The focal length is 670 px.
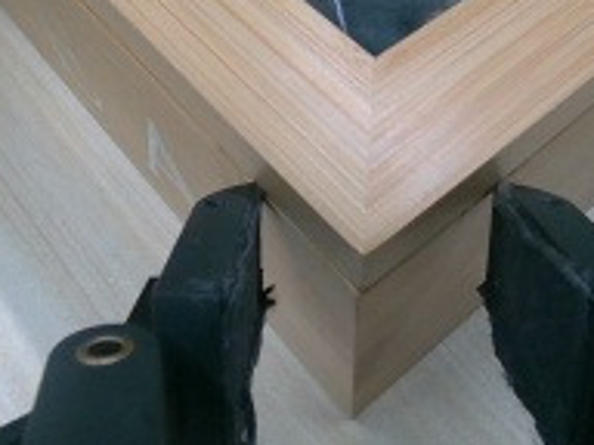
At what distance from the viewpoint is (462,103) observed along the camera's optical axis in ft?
0.313

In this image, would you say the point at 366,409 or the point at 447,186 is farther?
the point at 366,409

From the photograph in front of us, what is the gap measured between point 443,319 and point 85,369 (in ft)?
0.305

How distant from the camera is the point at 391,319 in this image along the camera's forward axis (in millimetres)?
101

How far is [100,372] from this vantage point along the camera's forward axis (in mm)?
64

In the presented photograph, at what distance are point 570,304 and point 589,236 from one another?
0.011m

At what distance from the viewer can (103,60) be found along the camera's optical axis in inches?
5.29

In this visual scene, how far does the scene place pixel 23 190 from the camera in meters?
0.197

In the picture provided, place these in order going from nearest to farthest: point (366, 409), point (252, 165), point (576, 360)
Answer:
point (576, 360), point (252, 165), point (366, 409)

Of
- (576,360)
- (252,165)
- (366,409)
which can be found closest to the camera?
(576,360)

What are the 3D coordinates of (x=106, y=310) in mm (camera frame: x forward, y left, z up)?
(177, 49, -23)

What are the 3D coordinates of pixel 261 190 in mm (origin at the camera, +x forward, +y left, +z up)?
(89, 5, 4)

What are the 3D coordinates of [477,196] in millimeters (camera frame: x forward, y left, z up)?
(85, -23, 3)

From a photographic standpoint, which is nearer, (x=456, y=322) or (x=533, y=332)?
(x=533, y=332)

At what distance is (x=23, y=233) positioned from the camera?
0.623ft

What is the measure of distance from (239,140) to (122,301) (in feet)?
0.313

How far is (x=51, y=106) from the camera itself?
0.696 ft

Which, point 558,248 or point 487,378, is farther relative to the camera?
point 487,378

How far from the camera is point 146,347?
6.7 centimetres

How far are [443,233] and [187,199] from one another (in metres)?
0.087

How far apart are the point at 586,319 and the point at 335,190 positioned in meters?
0.036

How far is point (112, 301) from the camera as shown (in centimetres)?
17.8
